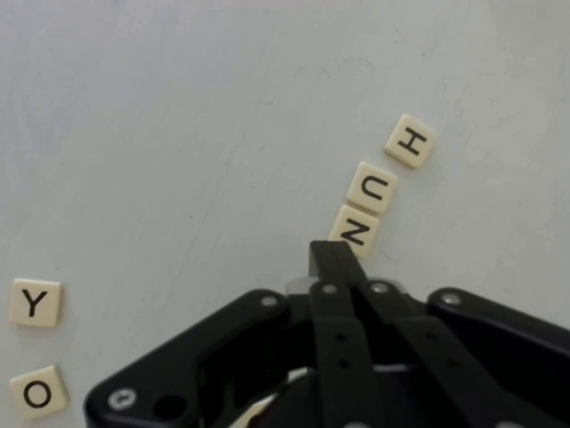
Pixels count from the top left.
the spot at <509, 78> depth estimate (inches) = 9
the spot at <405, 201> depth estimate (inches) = 8
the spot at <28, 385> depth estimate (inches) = 7
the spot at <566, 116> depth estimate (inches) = 9
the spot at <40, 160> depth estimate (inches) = 7
